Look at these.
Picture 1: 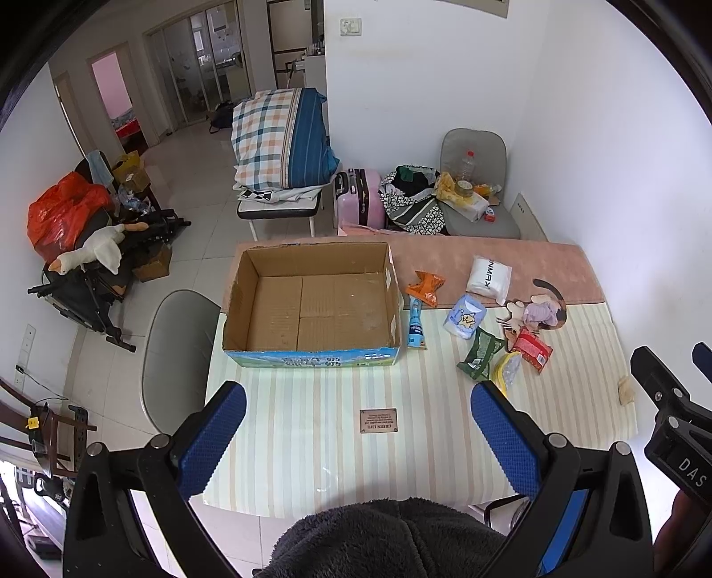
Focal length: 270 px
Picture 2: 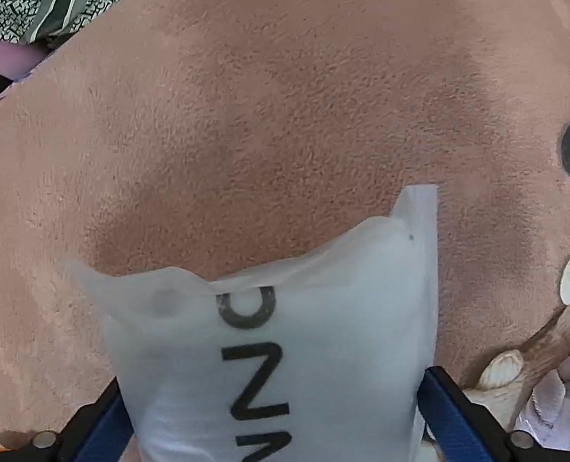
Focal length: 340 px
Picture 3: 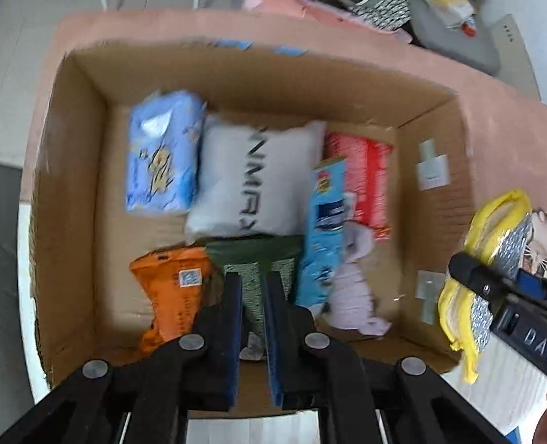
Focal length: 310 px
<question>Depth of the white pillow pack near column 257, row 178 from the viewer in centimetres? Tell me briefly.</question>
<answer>Around 24.2 centimeters.</answer>
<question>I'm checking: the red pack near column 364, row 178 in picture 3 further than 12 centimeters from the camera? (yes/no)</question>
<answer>yes</answer>
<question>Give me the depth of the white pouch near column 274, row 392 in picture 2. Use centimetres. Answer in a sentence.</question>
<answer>The depth is 7.6 centimeters.</answer>
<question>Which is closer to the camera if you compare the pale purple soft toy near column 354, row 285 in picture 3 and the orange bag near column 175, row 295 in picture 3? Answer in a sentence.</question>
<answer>Pretty sure it's the orange bag.</answer>
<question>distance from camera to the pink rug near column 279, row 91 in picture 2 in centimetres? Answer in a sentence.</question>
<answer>It's about 9.2 centimeters away.</answer>
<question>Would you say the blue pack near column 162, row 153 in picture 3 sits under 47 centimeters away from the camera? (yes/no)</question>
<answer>yes</answer>
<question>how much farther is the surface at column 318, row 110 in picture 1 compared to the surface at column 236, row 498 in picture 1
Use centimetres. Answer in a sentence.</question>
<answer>That's about 73.9 centimeters.</answer>
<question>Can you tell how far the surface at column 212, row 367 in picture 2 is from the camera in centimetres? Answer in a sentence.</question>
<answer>That's 7.4 centimeters.</answer>
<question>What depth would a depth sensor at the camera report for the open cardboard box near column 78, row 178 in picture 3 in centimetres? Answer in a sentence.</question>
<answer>I'd say 22.2 centimeters.</answer>
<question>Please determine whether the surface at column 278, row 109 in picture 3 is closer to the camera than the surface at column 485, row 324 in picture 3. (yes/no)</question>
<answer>no</answer>
